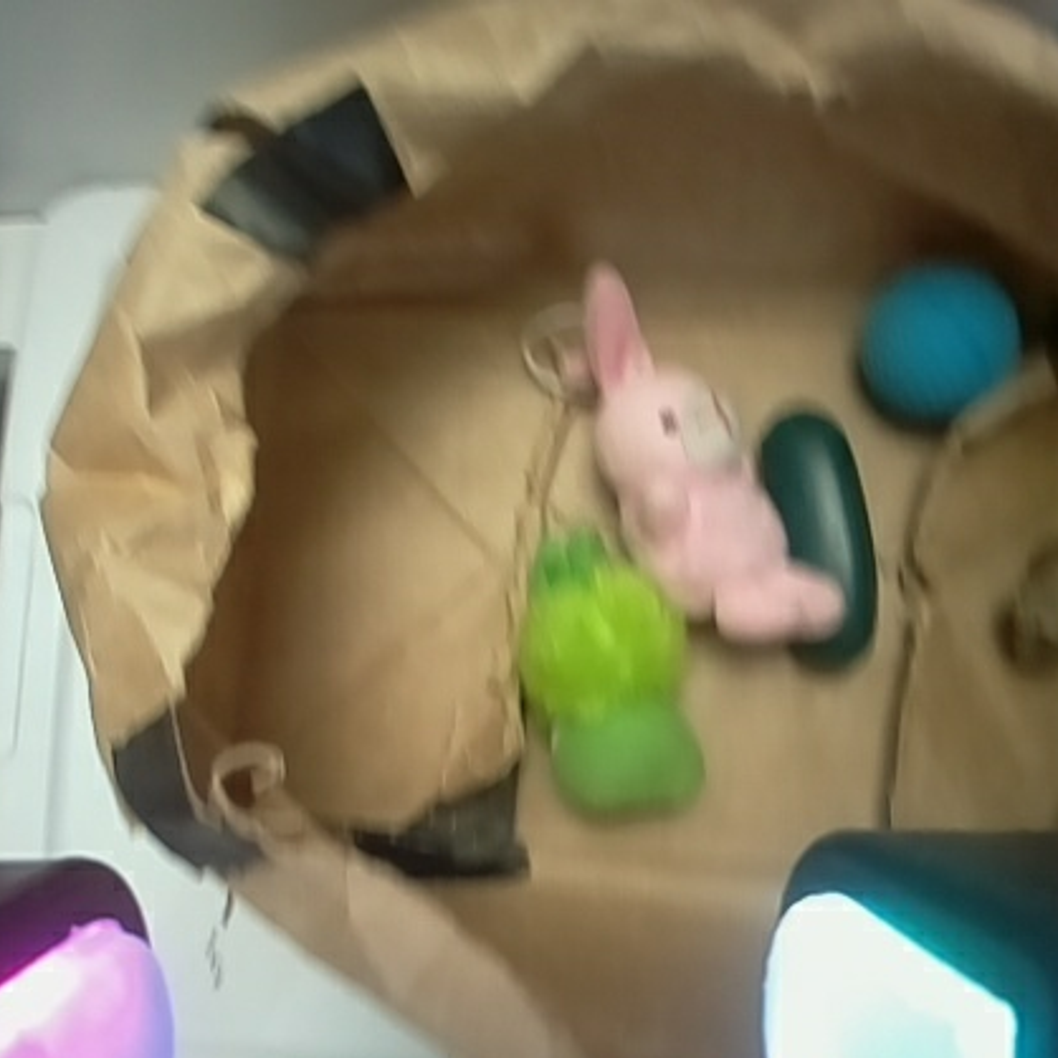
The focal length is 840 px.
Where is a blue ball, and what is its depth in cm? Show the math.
Position in the image: (935, 345)
Opposite edges: (868, 391), (1003, 289)
Size in the image = sqrt((1003 - 868)^2 + (391 - 289)^2) = 169 px
Physical size ≈ 4.1 cm
Depth = focal length * physical size / size in the image = 840 * 4.1 / 169 = 20.4 cm
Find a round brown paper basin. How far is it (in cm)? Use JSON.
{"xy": [153, 507], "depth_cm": 15.1}
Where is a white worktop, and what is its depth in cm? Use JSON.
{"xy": [49, 307], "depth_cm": 26.5}
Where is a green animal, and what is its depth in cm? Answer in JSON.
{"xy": [608, 692], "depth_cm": 20.3}
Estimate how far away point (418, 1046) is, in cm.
23.6
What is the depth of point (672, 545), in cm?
20.5
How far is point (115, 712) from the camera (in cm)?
13.4
